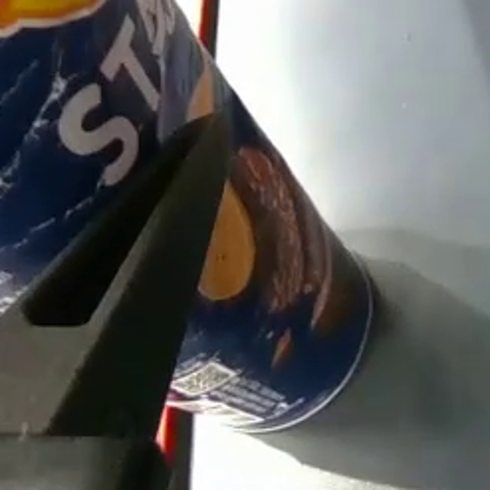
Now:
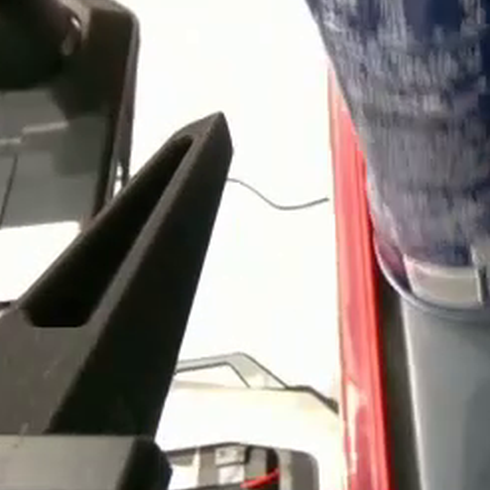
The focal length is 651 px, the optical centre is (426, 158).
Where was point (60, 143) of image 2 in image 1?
out of view
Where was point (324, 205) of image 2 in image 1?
hidden
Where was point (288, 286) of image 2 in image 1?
hidden
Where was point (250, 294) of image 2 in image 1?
hidden
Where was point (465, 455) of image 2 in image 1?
out of view
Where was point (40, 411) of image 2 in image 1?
on the gripper
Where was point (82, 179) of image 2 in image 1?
out of view
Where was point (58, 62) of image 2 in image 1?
out of view
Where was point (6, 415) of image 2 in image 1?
on the gripper
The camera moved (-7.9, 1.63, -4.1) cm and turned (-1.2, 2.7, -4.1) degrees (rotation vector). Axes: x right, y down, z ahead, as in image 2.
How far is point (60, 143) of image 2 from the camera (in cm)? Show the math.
In image 1: out of view, so can't triangulate
Depth ≈ 44.9 cm
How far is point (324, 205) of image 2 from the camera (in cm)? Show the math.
In image 1: hidden, so can't triangulate
Depth ≈ 130.4 cm
